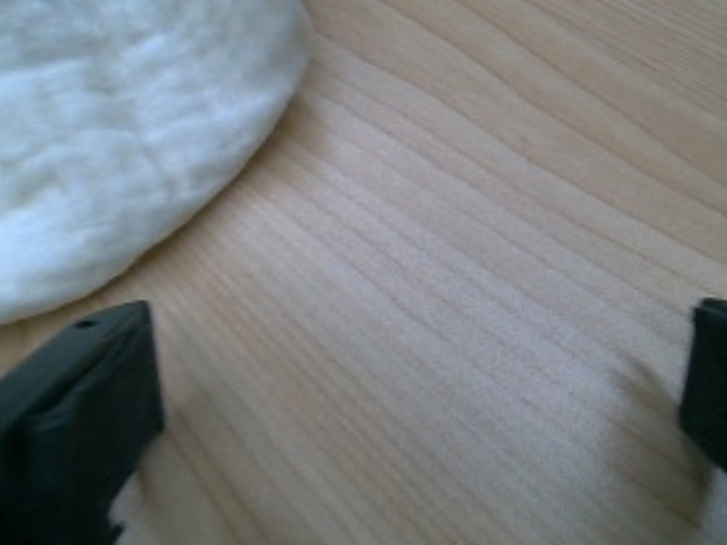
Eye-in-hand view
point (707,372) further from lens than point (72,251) no
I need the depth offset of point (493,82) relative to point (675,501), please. roughly 43 mm
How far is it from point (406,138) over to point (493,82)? roughly 27 mm
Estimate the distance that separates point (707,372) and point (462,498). roughly 41 mm
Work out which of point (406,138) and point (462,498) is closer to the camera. point (462,498)
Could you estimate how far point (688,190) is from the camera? roughly 119 mm
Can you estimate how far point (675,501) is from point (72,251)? roughly 111 mm
